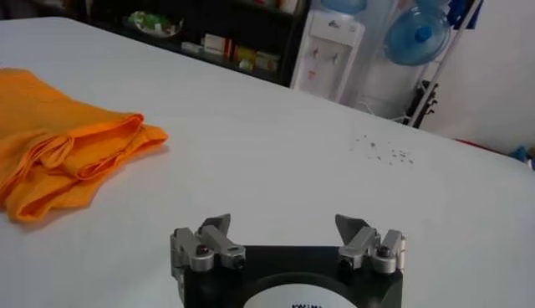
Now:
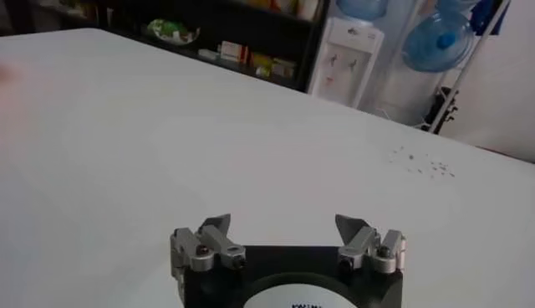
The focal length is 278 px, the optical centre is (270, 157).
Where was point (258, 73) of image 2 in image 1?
[241, 66]
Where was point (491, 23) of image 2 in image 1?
[467, 18]
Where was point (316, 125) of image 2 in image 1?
[283, 114]
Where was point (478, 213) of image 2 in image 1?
[432, 197]
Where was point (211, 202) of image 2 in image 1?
[163, 188]
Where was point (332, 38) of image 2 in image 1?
[313, 31]
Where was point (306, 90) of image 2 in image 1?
[288, 84]
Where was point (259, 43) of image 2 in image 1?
[243, 36]
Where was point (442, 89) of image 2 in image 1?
[422, 83]
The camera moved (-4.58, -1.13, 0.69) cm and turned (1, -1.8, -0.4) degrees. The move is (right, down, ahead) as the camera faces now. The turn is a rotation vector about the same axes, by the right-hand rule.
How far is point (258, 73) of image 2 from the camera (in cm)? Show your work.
In image 1: (241, 66)
Lens distortion: small
Corrected for the turn = (241, 66) rotated by (-1, 1.8, 0.4) degrees = (251, 71)
Parallax in x = 251 - 258 = -7 px, too small to triangulate
Depth ≈ 169.8 cm
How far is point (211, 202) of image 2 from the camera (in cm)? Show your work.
In image 1: (163, 188)
Lens distortion: small
Corrected for the turn = (163, 188) rotated by (-1, 1.8, 0.4) degrees = (172, 192)
Parallax in x = 172 - 211 = -39 px
Pixels from centre = 172 - 270 = -98 px
Depth = (focal length * move right - pixels from centre * move ahead) / parallax = (278 * (-4.58) - (-98) * 0.69) / (-39) = (-1273.24 - (-67.62)) / (-39) = -1205.62 / (-39) = 30.9 cm
